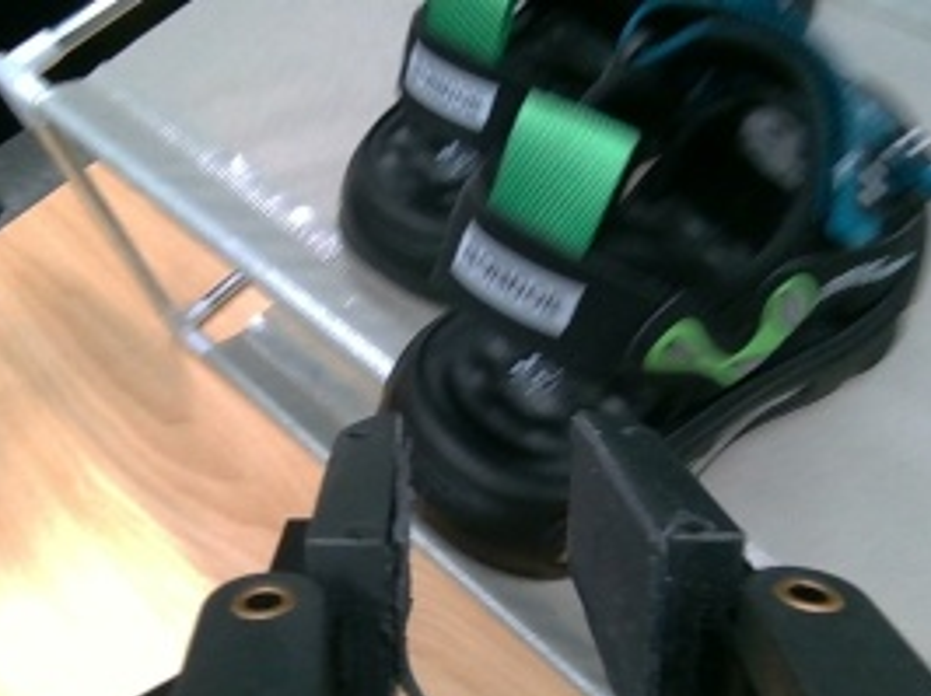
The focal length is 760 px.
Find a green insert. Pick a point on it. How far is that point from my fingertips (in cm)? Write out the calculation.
Where the fingertips would meet: pixel (485, 478), depth ≈ 11.2 cm
Green insert: pixel (568, 148), depth ≈ 15.3 cm
Ahead = object depth − fingertip depth = 15.3 − 11.2 = 4.1 cm
Right of the fingertips ≈ 2.0 cm
Down from the fingertips ≈ -6.4 cm
Total distance = √(ahead² + right² + down²) = √(4.1² + 2.0² + (-6.4)²) = 7.9 cm
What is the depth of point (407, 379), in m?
0.205
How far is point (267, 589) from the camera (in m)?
0.071
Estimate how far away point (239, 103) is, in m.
0.283
